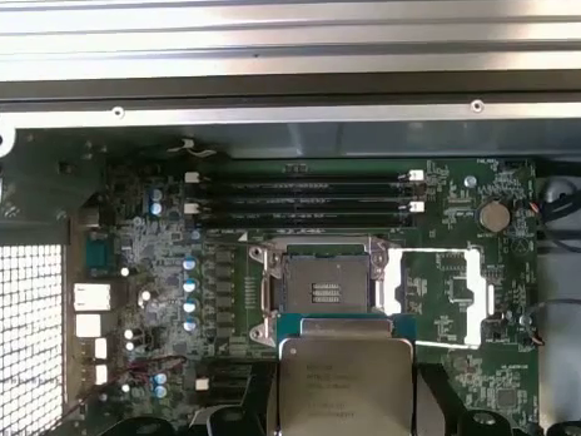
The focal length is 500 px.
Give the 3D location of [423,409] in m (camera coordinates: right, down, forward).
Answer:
(0.039, 0.056, 0.143)

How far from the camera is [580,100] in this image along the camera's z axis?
0.181m

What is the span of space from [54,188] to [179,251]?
10.3 cm

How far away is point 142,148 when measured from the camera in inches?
11.83

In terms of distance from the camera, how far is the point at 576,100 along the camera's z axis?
7.12 inches

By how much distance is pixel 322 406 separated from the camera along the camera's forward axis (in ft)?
0.510

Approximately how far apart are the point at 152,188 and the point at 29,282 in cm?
10.0

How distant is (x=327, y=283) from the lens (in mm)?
328

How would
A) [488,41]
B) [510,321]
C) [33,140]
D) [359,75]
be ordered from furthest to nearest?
[488,41], [510,321], [33,140], [359,75]

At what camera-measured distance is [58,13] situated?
0.378 meters

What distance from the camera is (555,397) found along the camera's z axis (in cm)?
33.4

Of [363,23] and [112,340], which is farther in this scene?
[363,23]

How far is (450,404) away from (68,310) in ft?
0.851

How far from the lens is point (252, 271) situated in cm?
33.6

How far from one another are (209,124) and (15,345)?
169 millimetres

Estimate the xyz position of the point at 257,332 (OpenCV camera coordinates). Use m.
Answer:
(-0.022, 0.077, 0.333)

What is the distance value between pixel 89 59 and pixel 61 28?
0.032 metres

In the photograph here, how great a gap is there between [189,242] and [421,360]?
17.6 centimetres

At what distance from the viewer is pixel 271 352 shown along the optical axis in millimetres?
329

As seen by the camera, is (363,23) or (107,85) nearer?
(107,85)

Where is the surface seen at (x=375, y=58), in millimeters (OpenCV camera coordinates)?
(62, -116, 360)

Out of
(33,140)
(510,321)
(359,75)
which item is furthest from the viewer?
(510,321)

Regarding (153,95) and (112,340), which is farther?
(112,340)
